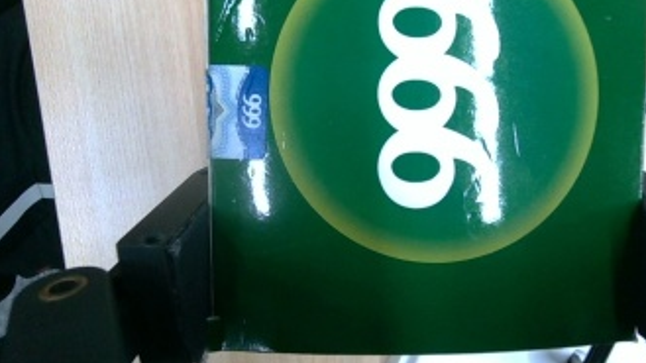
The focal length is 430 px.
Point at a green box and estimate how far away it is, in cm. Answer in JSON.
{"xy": [429, 50], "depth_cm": 7.5}
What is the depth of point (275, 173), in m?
0.08
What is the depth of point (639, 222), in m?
0.08
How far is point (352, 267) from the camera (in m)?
0.08
